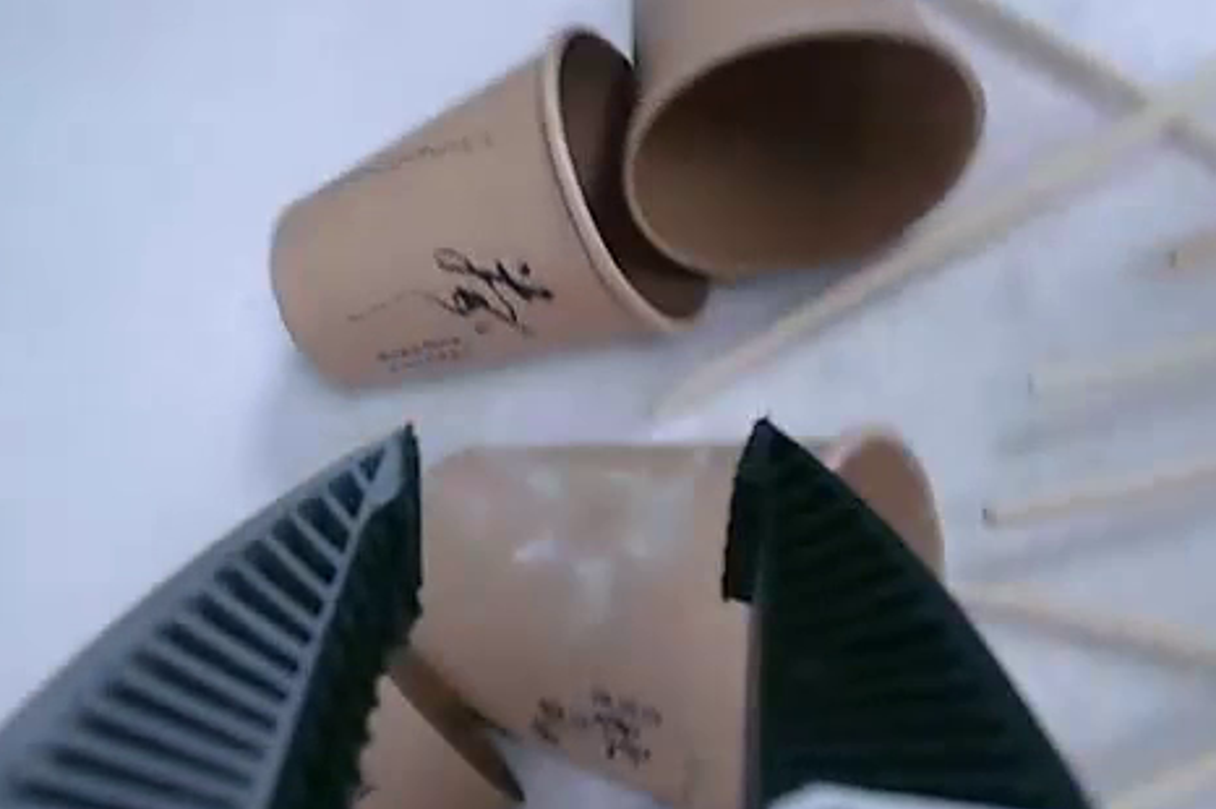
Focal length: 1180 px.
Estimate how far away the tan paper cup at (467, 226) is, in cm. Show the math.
Real size: about 5.6 cm
Edge pixels: (430, 120), (514, 359)
Size in pixels = sqrt((514 - 430)^2 + (359 - 120)^2) = 253 px
Distance = focal length * real size / size in pixels = 1180 * 5.6 / 253 = 26.1 cm
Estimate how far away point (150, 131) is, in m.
0.415
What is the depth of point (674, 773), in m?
0.184
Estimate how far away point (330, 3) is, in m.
0.404
